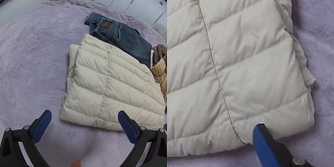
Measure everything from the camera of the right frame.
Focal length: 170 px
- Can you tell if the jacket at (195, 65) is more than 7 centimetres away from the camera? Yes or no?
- yes
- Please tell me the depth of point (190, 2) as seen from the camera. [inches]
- 6.8 inches
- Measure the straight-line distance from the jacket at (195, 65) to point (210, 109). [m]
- 0.045 metres
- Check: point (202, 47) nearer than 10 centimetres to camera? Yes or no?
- no
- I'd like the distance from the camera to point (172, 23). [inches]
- 6.9 inches
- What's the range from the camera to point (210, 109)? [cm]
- 16.0 centimetres
